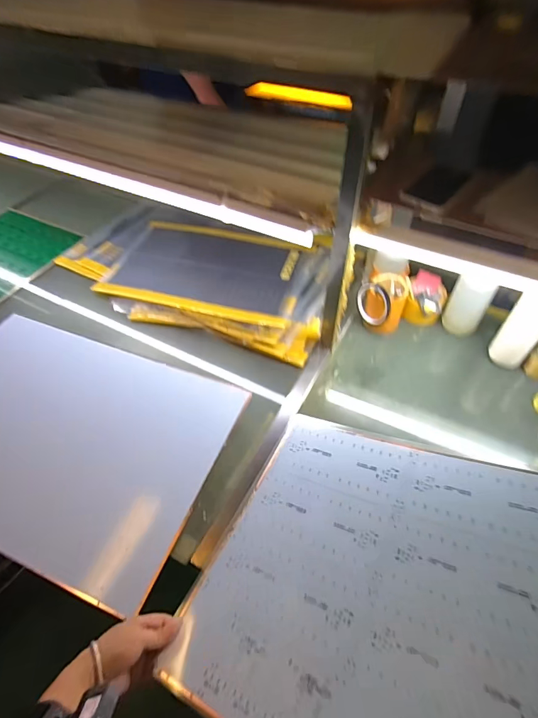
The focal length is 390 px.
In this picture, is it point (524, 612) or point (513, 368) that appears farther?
point (513, 368)

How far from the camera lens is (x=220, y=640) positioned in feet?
1.597

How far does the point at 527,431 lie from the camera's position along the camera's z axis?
2.465 feet

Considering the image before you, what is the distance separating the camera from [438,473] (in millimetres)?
578

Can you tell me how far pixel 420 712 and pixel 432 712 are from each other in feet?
0.039

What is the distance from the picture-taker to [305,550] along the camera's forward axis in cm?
55.4

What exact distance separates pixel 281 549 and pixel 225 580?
0.281 ft

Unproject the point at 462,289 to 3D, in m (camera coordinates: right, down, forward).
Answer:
(0.396, -0.142, 0.807)

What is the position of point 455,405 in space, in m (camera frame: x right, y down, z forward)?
(0.436, 0.108, 0.917)

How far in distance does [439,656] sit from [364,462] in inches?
10.05

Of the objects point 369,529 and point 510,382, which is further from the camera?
point 510,382

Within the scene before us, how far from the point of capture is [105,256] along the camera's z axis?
102.2 cm

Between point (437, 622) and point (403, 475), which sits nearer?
point (437, 622)

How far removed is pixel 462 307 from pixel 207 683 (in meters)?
0.772

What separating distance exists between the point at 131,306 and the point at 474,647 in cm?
85.2

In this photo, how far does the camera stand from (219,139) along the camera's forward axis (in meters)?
0.876

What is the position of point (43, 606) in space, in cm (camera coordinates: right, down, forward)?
(-60.6, 66.4, 105.7)

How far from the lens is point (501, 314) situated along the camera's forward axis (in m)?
0.775

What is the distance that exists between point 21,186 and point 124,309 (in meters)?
0.724

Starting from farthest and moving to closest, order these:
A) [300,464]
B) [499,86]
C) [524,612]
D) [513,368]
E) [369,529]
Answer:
[499,86] → [513,368] → [300,464] → [369,529] → [524,612]

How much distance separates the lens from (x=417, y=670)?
1.429 ft

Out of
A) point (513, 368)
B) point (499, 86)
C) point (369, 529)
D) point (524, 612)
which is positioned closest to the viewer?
point (524, 612)

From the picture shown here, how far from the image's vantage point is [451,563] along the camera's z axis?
0.496 m
